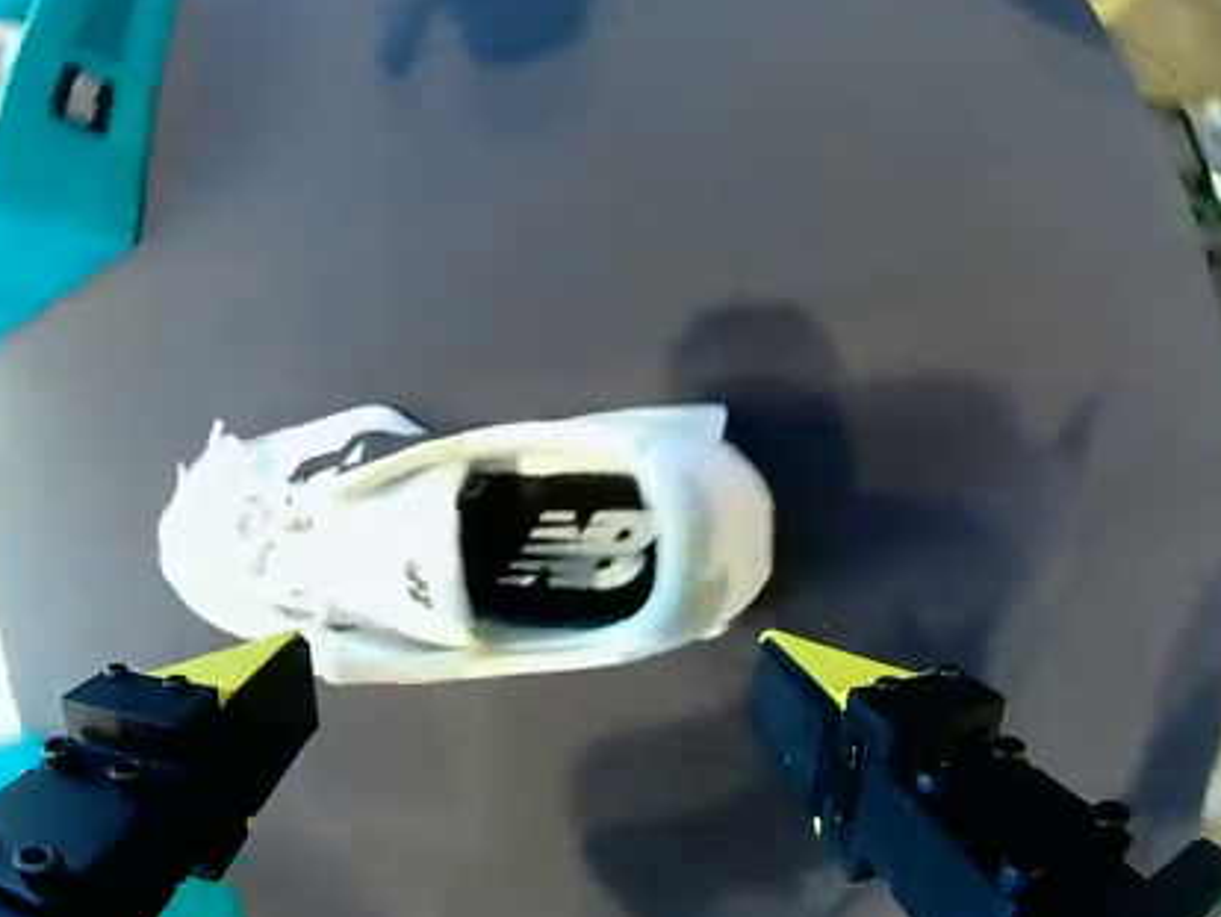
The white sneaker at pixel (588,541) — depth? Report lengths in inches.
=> 8.7 in.
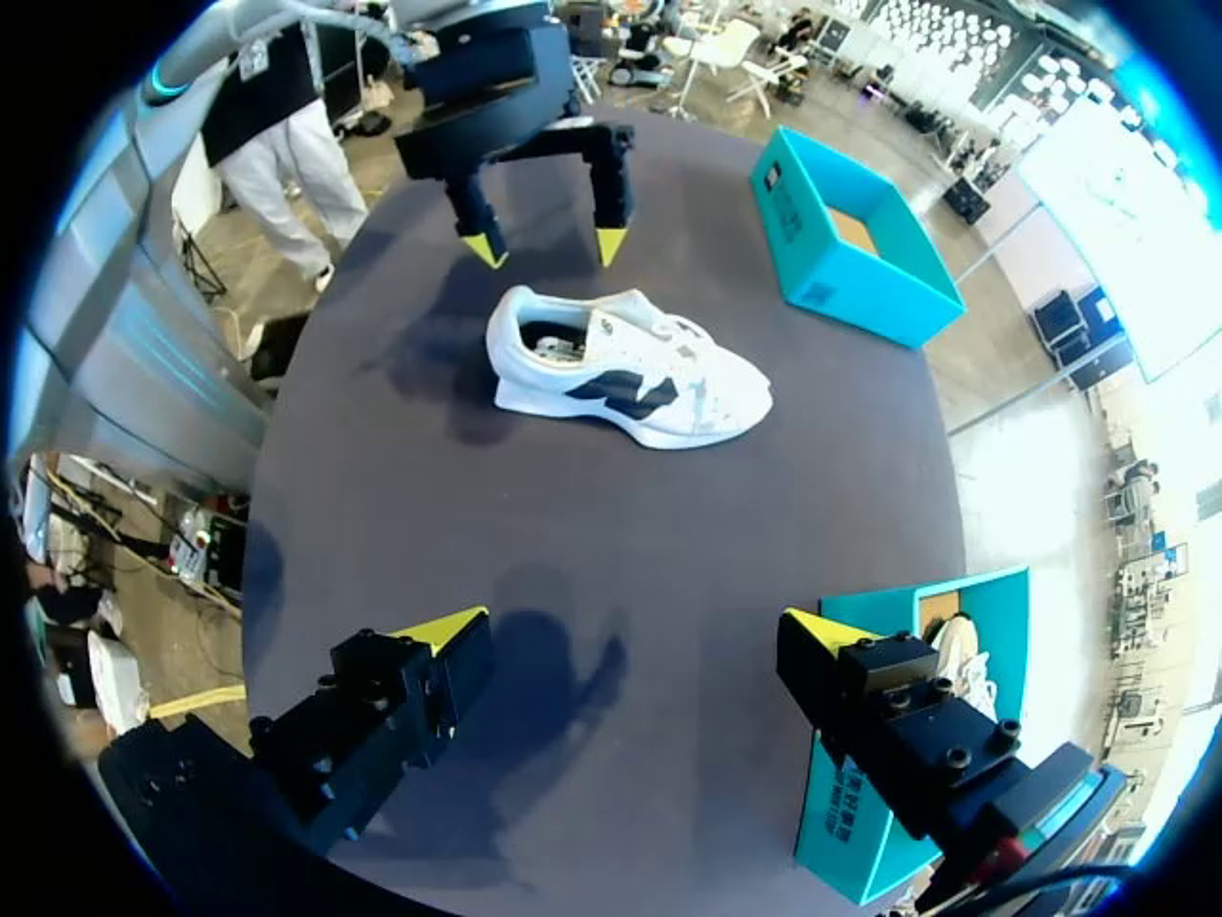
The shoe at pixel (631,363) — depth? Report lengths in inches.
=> 12.8 in.
